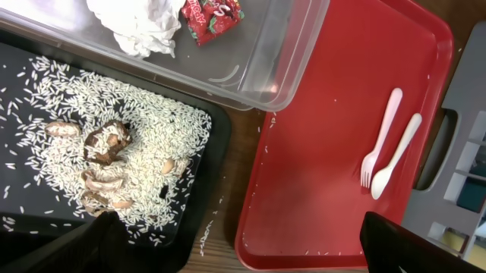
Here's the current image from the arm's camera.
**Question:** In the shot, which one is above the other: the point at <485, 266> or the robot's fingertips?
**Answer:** the robot's fingertips

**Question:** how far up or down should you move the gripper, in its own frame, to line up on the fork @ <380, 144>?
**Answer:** 0.101 m down

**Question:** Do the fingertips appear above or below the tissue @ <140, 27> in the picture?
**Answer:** below

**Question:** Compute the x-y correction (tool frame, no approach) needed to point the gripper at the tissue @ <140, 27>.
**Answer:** 0.089 m left, 0.064 m up

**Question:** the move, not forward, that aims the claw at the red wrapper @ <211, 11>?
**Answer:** 0.031 m left, 0.077 m up

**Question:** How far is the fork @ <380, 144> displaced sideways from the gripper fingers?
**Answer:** 0.207 m right

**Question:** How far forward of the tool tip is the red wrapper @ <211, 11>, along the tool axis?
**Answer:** 0.197 m

